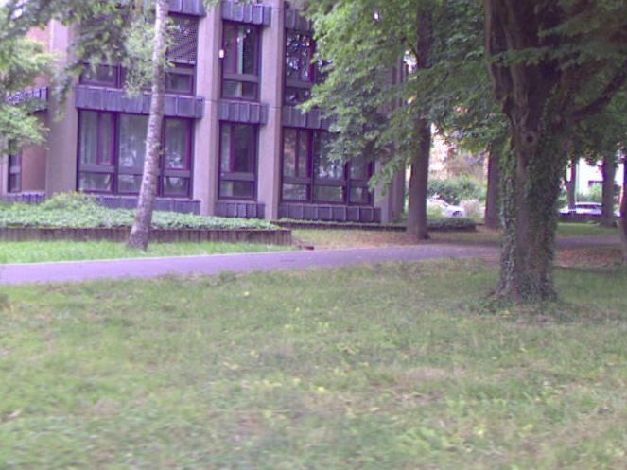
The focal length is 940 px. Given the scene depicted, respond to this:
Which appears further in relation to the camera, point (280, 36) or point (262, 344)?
point (280, 36)

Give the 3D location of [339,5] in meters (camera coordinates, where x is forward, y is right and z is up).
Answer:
(17.72, 0.43, 4.10)

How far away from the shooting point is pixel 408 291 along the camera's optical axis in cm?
1511

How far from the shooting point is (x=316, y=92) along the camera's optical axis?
28324 millimetres

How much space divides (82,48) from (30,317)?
378 centimetres

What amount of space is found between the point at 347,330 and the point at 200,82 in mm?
20381

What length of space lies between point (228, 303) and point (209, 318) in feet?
5.26

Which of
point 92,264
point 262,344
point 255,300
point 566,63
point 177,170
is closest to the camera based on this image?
point 262,344

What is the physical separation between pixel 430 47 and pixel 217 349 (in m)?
21.9

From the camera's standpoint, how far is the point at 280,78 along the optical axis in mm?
31073

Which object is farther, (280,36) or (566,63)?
(280,36)

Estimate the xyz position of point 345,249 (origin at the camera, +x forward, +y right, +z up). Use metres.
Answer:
(22.07, 0.67, -0.31)

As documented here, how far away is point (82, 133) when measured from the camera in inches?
1078

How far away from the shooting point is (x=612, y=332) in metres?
10.9

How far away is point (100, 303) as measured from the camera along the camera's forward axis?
11.7 metres

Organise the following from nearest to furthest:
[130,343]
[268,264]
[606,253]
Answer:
[130,343], [268,264], [606,253]

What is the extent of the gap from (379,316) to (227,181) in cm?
1958

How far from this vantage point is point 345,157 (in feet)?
91.4

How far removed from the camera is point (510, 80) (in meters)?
14.1

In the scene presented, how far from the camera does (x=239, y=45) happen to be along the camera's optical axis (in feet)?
101

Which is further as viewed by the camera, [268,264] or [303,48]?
[303,48]

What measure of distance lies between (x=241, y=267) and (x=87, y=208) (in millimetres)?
8052

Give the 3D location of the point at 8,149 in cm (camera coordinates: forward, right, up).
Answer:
(2637, -887, 238)
